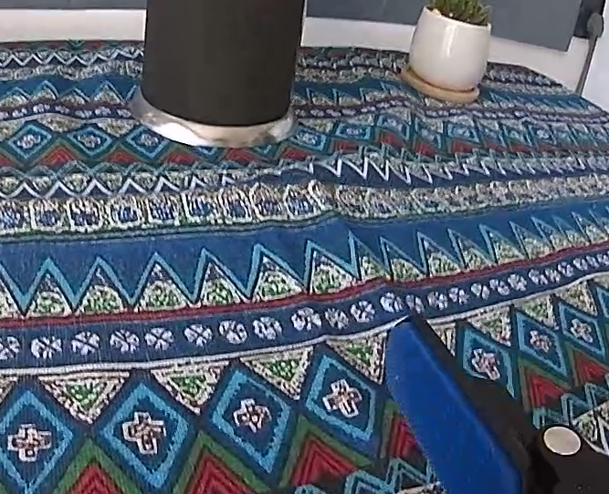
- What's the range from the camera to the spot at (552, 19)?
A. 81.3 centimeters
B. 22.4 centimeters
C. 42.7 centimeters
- A. 81.3 centimeters
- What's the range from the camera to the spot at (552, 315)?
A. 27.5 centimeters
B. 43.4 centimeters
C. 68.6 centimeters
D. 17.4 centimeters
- A. 27.5 centimeters
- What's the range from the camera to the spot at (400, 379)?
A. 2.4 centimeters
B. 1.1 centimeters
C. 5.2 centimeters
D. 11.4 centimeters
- D. 11.4 centimeters
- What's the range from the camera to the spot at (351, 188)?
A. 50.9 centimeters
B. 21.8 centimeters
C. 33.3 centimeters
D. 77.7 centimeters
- C. 33.3 centimeters
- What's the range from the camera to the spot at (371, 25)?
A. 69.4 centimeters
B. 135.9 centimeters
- A. 69.4 centimeters
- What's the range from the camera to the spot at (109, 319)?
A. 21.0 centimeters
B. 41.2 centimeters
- A. 21.0 centimeters
